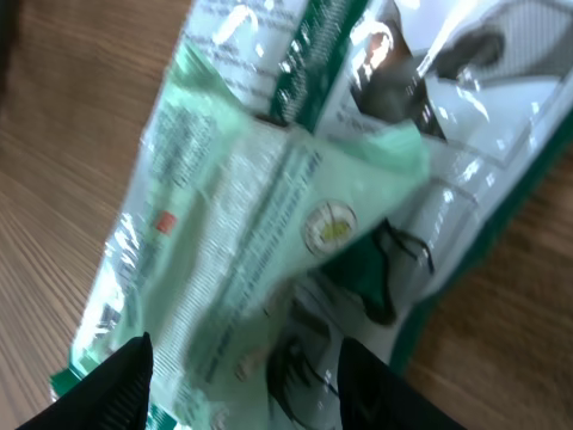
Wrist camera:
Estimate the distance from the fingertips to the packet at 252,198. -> 0.041 m.
